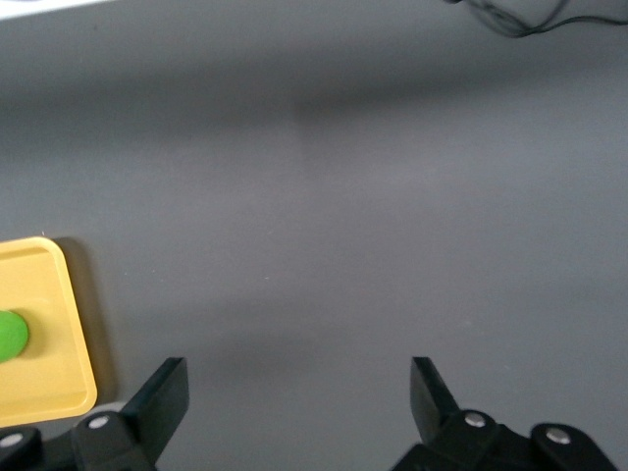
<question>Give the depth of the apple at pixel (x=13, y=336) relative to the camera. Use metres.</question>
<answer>0.538 metres.</answer>
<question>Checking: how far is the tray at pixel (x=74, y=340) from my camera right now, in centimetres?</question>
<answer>56.9 centimetres.</answer>
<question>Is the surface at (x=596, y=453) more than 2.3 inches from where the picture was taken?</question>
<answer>Yes.</answer>
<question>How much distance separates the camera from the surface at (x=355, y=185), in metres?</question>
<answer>0.526 metres.</answer>
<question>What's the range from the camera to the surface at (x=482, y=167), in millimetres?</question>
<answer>516 millimetres.</answer>
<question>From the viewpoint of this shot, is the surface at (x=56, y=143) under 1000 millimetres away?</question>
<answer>Yes.</answer>
